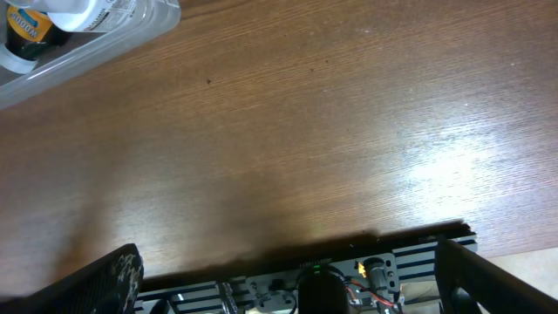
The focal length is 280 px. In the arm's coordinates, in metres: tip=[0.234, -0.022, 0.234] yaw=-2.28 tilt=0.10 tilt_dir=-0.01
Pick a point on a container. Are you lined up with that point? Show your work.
Container: pixel (91, 48)
Going straight down, the gripper lands at: (291, 112)
Gap right in the image ≈ -0.225 m
Gap up in the image ≈ 0.068 m
Image right, in the arm's axes = (cos(yaw), sin(yaw)) = (cos(-2.28), sin(-2.28)) = (-0.651, -0.759)
Image up, in the arm's axes = (-sin(yaw), cos(yaw)) = (0.759, -0.651)
Move = gap right × image right + gap up × image up = -0.225 × (-0.651, -0.759) + 0.068 × (0.759, -0.651) = (0.198, 0.127) m
Target = tip + move = (0.234, -0.022) + (0.198, 0.127) = (0.432, 0.105) m
Distance to move = √(0.198² + 0.127²) = 0.235 m
Lined up (within 0.02 m)? 0.235 ≥ 0.02, so no
